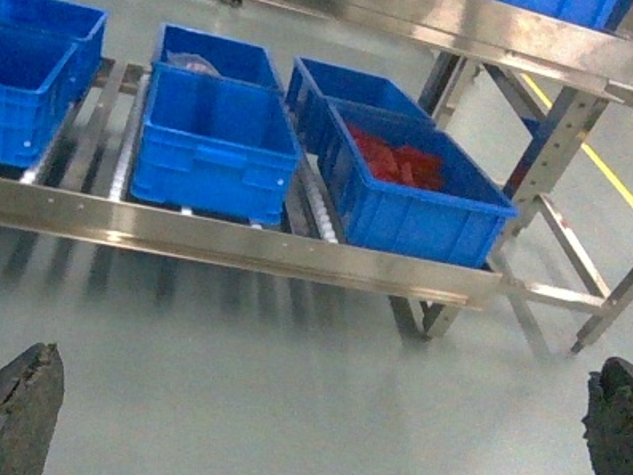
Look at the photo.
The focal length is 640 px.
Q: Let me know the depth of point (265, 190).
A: Roughly 1289 millimeters.
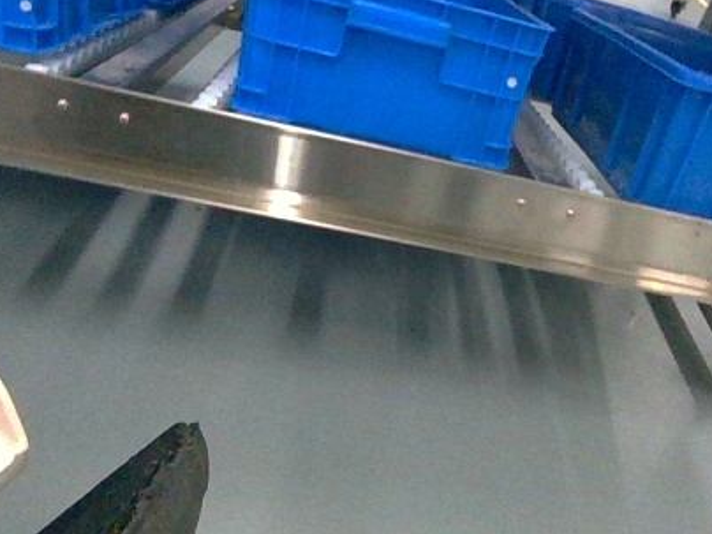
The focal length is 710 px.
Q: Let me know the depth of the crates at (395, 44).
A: Roughly 715 millimeters.
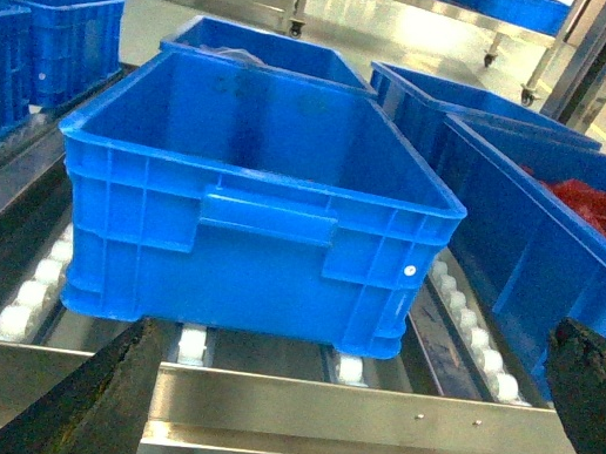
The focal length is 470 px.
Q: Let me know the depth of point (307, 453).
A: Roughly 411 millimeters.
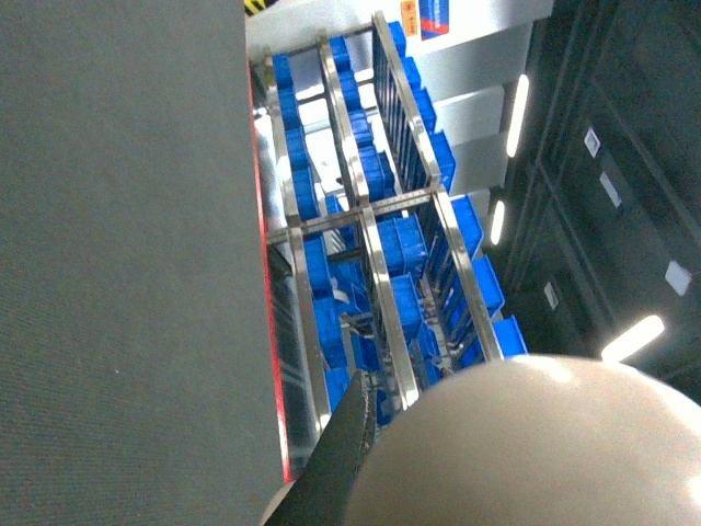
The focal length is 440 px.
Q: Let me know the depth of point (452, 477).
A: Roughly 71 millimeters.
